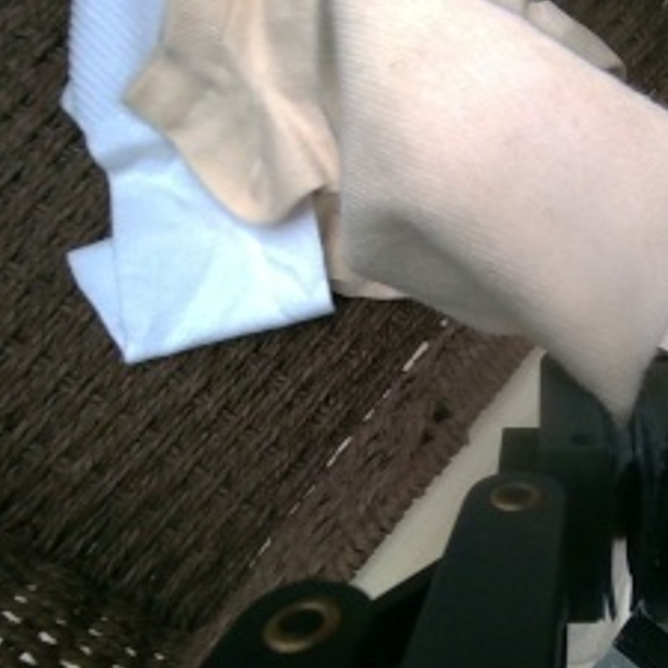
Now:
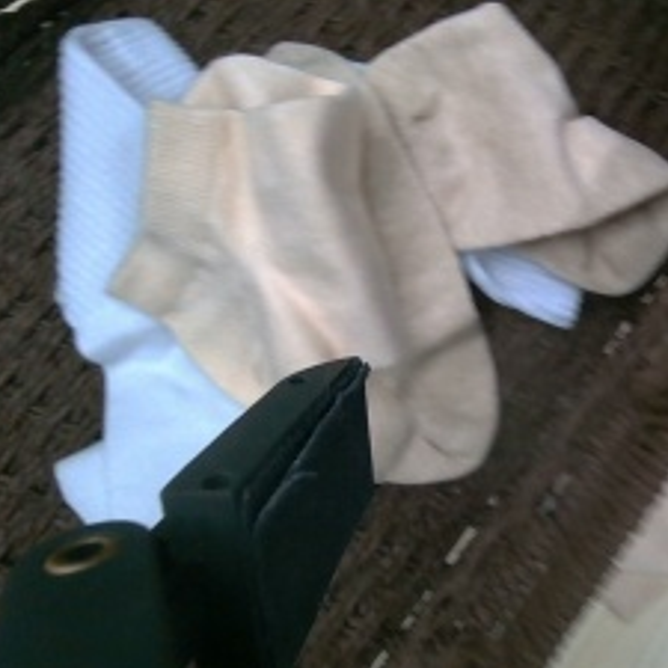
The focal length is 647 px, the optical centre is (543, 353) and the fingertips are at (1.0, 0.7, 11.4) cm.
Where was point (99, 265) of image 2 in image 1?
[111, 76]
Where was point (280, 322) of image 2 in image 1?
[285, 140]
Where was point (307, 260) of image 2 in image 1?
[311, 89]
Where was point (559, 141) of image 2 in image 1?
[524, 13]
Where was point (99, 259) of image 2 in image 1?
[111, 70]
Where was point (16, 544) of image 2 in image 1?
[25, 324]
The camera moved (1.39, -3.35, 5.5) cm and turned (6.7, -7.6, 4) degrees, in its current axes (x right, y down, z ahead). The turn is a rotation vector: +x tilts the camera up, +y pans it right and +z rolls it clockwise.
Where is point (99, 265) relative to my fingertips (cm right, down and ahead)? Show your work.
Same point in image 1: (111, 76)
Lens distortion: small
Without the rotation = (111, 76) rotated by (-6.7, 7.6, -4) degrees = (225, 202)
Shift in x = 225 - 99 = 126 px
Pixels from centre = 225 - 543 = -318 px
Depth = (focal length * move right - pixels from centre * move ahead) / shift = (647 * 1.39 - (-318) * 5.5) / 126 = (899.33 - (-1749)) / 126 = 2648.33 / 126 = 21.0 cm
Right of the camera ≈ -14.6 cm
Down from the camera ≈ -2.9 cm
From the fingertips = (right, down, depth) - fingertips = (-14.6, -2.9, 21.0) - (1.0, 0.7, 11.4) = (-15.6, -3.6, 9.6) cm
Would closing now pinch that exact spot? no
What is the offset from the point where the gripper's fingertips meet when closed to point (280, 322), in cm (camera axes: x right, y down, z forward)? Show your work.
Same point in image 1: (285, 140)
Lens distortion: small
Without the rotation = (285, 140) rotated by (-6.7, 7.6, -4) degrees = (375, 242)
Shift in x = 375 - 280 = 95 px
Pixels from centre = 375 - 543 = -168 px
Depth = (focal length * move right - pixels from centre * move ahead) / shift = (647 * 1.39 - (-168) * 5.5) / 95 = (899.33 - (-924)) / 95 = 1823.33 / 95 = 19.2 cm
Right of the camera = (x - centre x) * depth / focal length = (280 - 543) * 19.2 / 647 = -7.8 cm
Down from the camera = (y - centre y) * depth / focal length = (322 - 353) * 19.2 / 647 = -0.9 cm
From the fingertips = (right, down, depth) - fingertips = (-7.8, -0.9, 19.2) - (1.0, 0.7, 11.4) = (-8.8, -1.6, 7.8) cm
Would closing now pinch that exact spot? no
